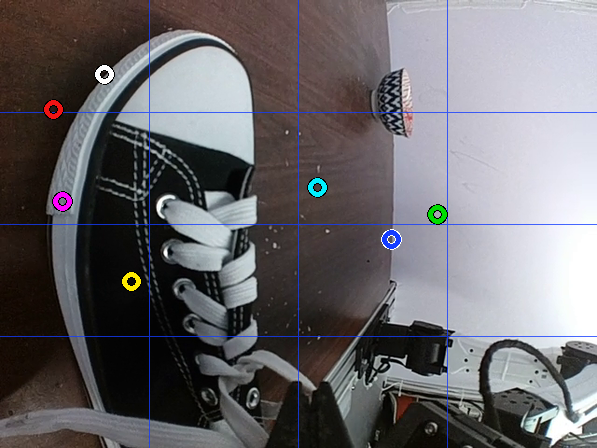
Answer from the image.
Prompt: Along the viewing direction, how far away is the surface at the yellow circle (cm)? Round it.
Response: 10 cm

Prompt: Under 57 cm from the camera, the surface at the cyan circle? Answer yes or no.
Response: yes

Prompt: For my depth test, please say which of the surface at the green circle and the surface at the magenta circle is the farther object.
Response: the surface at the green circle

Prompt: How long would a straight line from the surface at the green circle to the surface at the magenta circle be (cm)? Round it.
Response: 70 cm

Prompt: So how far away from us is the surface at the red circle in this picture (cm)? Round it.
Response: 9 cm

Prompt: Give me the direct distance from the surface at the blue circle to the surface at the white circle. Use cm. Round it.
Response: 63 cm

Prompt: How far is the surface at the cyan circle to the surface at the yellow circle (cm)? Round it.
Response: 23 cm

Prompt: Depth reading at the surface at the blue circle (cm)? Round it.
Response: 66 cm

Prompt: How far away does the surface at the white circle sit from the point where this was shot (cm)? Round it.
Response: 10 cm

